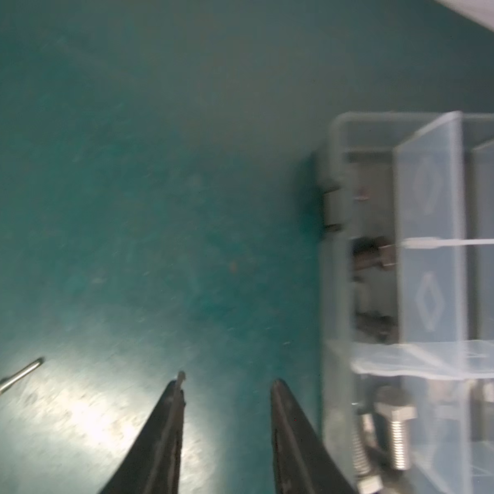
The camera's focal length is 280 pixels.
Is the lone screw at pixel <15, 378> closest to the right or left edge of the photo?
Left

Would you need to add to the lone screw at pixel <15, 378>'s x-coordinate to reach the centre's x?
Yes

